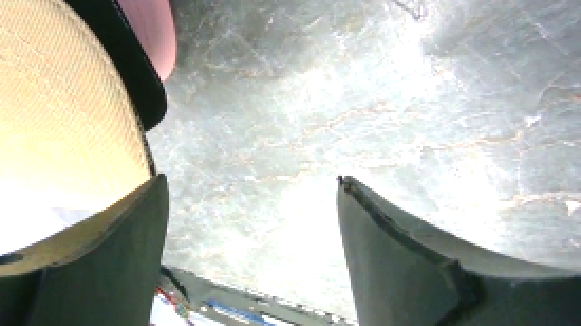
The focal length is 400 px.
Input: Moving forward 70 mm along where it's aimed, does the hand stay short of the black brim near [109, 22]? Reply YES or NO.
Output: NO
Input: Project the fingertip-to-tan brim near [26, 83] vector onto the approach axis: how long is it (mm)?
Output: about 16 mm
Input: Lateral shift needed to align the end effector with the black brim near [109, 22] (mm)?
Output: 49 mm to the left
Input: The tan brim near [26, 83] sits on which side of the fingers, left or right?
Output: left
